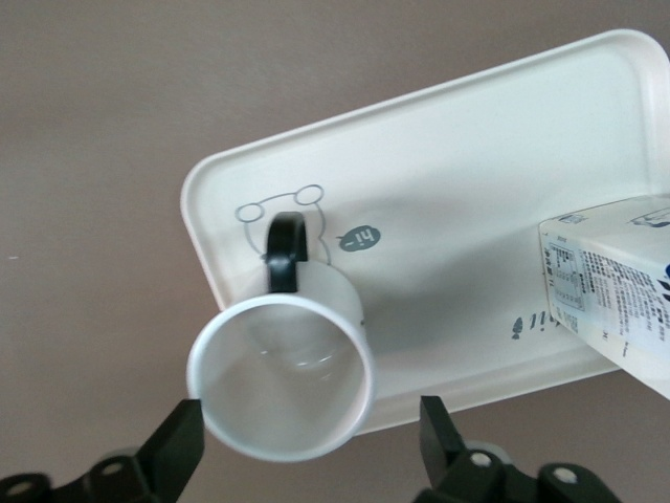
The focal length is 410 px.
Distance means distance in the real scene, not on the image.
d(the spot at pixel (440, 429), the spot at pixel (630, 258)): 140 millimeters
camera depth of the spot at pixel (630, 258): 194 millimeters
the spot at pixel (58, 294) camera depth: 288 millimeters
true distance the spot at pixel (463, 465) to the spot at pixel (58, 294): 298 millimeters
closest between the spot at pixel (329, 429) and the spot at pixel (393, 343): the spot at pixel (329, 429)
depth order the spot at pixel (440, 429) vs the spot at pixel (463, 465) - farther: the spot at pixel (440, 429)
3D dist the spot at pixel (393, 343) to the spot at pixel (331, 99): 172 millimeters
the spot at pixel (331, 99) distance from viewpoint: 254 millimeters
